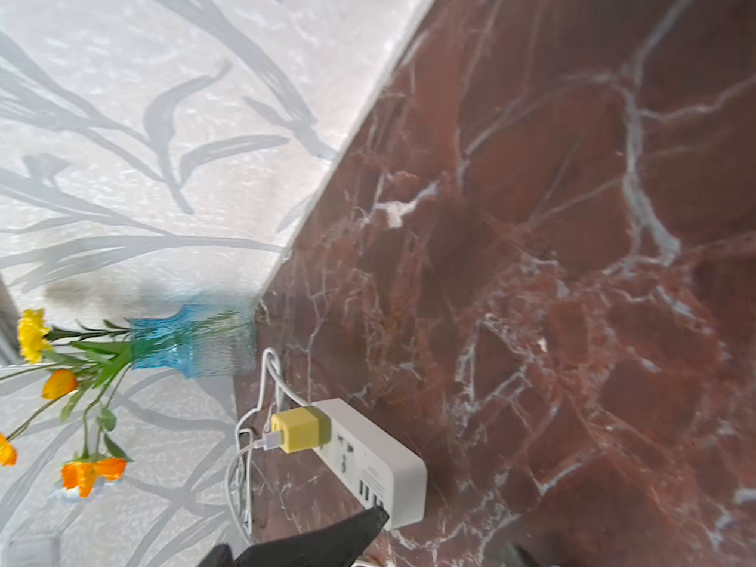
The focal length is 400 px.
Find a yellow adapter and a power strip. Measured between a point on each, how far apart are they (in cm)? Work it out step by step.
Yellow adapter: pixel (303, 425), depth ≈ 37.1 cm
Power strip: pixel (379, 470), depth ≈ 31.6 cm
Gap across the image ≈ 7.1 cm
Depth gap = 37.1 - 31.6 = 5.5 cm
Distance = √(gap across the image² + depth gap²) = √(7.1² + 5.5²) = 9.0 cm
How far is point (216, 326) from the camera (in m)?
0.700
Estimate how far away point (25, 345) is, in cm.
55.6
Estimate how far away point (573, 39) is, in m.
0.199
